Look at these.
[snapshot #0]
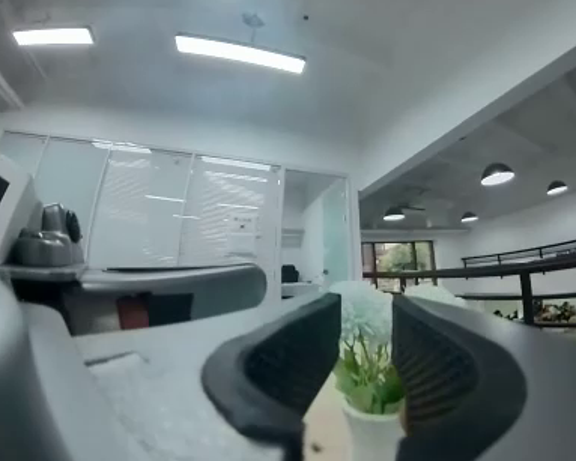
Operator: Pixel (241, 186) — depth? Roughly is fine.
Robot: 2.9 m
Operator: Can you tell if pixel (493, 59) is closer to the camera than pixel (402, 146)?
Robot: Yes
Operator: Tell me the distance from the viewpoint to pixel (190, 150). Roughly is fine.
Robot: 2.8 m
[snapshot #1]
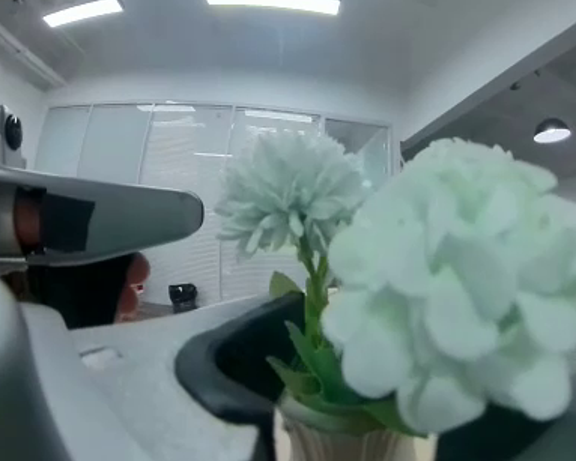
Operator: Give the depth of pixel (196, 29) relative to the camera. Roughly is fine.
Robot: 2.6 m
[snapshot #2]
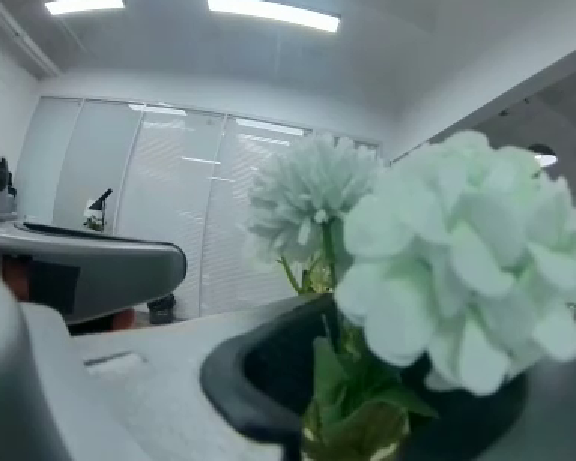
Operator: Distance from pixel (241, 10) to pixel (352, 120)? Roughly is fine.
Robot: 1.9 m
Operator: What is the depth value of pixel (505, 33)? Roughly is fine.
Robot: 0.8 m
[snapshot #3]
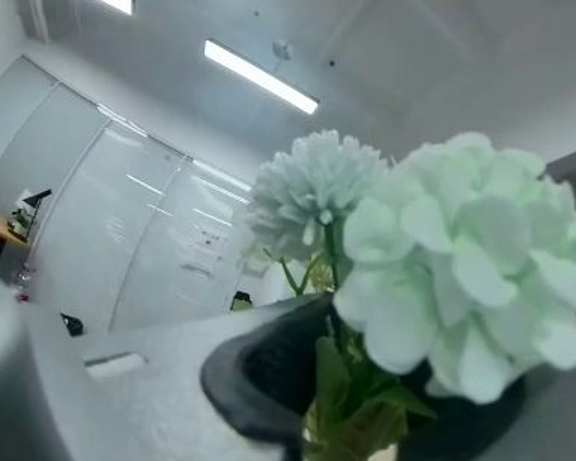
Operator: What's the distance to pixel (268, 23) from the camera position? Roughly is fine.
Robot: 2.1 m
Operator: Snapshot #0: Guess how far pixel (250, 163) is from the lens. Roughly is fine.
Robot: 3.0 m
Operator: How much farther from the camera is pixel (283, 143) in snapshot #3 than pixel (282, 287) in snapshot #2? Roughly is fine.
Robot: 0.5 m
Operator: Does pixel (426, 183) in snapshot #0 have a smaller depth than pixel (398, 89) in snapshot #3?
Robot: No
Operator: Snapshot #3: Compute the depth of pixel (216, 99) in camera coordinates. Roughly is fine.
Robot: 3.2 m
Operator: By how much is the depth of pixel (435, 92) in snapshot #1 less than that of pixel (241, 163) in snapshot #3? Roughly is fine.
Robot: 1.3 m
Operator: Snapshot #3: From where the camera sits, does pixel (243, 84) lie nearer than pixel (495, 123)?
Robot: No
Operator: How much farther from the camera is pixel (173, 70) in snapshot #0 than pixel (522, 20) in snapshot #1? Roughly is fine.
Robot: 2.2 m
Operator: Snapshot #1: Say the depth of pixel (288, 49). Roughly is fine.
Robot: 2.6 m
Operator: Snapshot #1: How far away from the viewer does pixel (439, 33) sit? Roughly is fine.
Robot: 1.5 m
